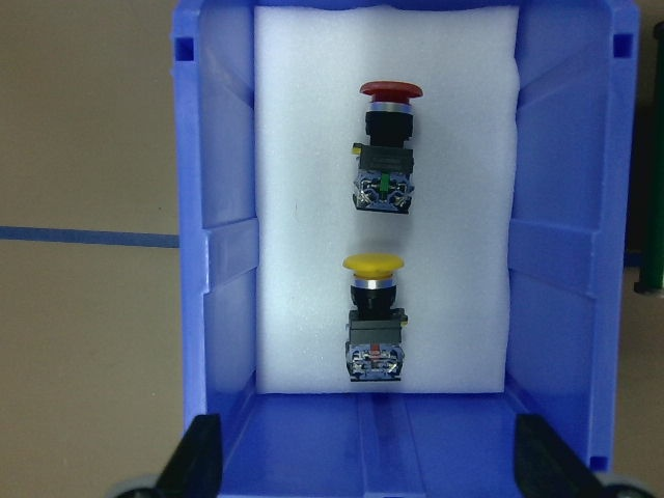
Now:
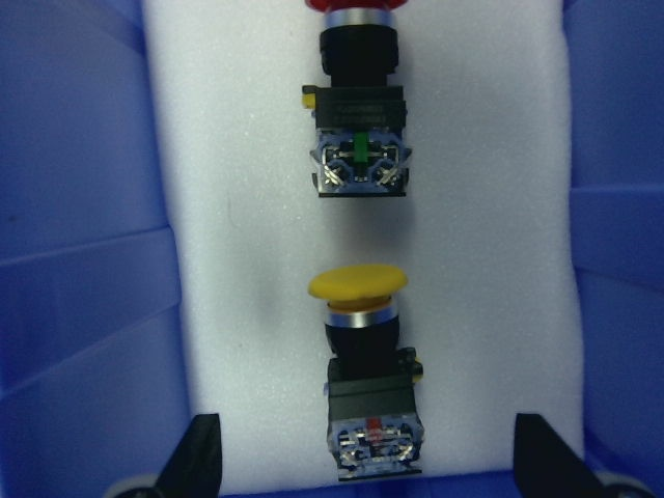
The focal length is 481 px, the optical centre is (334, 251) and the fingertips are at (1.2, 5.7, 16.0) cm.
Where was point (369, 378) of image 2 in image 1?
[375, 320]
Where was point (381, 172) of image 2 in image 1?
[395, 198]
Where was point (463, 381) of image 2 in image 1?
[432, 332]
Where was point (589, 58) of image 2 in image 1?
[527, 142]
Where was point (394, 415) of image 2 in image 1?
[387, 344]
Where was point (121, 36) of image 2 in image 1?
[242, 96]
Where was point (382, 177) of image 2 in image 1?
[395, 201]
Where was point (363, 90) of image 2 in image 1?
[389, 149]
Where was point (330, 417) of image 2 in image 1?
[349, 342]
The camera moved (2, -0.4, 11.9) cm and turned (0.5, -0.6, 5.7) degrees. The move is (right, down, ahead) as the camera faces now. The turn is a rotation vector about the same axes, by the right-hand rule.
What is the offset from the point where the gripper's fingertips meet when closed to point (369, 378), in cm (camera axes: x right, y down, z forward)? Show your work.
Match in image 1: (375, 320)
Lens distortion: small
Corrected for the turn = (375, 320) rotated by (-0.5, 0.6, -5.7) degrees = (387, 320)
Parallax in y = 320 - 378 = -58 px
Pixels from centre = 320 - 251 = 69 px
Depth = (focal length · move down - pixels from centre · move ahead) / parallax = (481 · (-0.4) - 69 · 11.9) / (-58) = (-192.4 - 821.1) / (-58) = -1013.5 / (-58) = 17.5 cm
Right of the camera = (x - centre x) · depth / focal length = (369 - 334) · 17.5 / 481 = 1.3 cm
Down from the camera = (y - centre y) · depth / focal length = (378 - 251) · 17.5 / 481 = 4.6 cm
Offset = (right, down, depth) - fingertips = (1.3, 4.6, 17.5) - (1.2, 5.7, 16.0) = (0.1, -1.1, 1.5) cm
If I closed now, would that point be between the fingertips? maybe
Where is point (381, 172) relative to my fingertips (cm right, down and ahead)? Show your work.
Match in image 1: (395, 198)
Lens distortion: small, but the shift is too small to rely on once the turn is undone
Depth by eye ≈ 17.5 cm
Right of the camera = (x - centre x) · depth / focal length = (381 - 334) · 17.5 / 481 = 1.7 cm
Down from the camera = (y - centre y) · depth / focal length = (172 - 251) · 17.5 / 481 = -2.9 cm
Offset = (right, down, depth) - fingertips = (1.7, -2.9, 17.5) - (1.2, 5.7, 16.0) = (0.5, -8.6, 1.5) cm
If I closed now, would that point be between the fingertips? no
